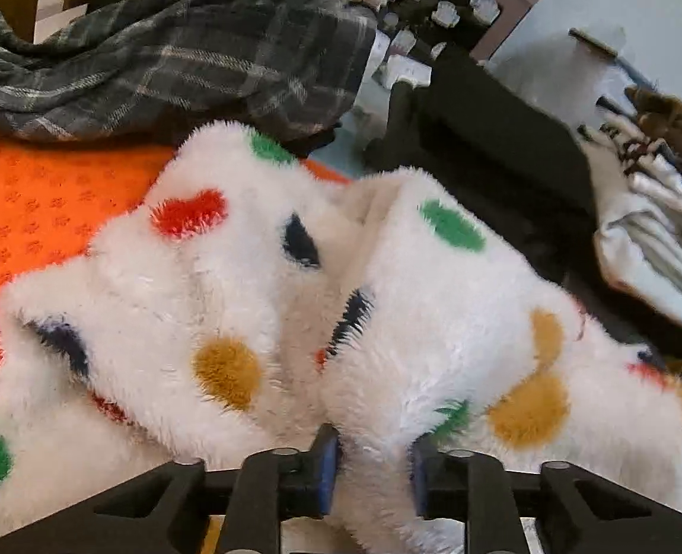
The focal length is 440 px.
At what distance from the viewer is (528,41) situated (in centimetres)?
85.8

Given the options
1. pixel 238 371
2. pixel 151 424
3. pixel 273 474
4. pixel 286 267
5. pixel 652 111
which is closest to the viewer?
pixel 273 474

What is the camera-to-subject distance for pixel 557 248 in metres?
0.454

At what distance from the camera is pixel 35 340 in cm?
15.6

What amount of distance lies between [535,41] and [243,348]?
1.012 m

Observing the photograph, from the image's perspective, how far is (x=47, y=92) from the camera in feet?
0.836

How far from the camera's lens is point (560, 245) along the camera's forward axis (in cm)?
45.1

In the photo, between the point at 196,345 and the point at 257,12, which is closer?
the point at 196,345

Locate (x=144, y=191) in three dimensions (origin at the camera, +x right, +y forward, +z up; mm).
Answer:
(-139, 290, 63)

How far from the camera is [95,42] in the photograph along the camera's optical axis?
0.283m

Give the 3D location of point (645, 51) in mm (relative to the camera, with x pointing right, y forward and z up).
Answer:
(717, 788, 579)

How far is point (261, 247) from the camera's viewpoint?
8.40 inches

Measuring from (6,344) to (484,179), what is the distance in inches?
15.83

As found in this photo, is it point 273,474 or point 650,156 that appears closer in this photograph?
point 273,474

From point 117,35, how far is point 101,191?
12.9 cm

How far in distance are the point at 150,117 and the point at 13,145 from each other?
0.113m

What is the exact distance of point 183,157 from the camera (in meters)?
0.239

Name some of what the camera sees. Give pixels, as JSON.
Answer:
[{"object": "fluffy spotted garment", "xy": [429, 293]}]
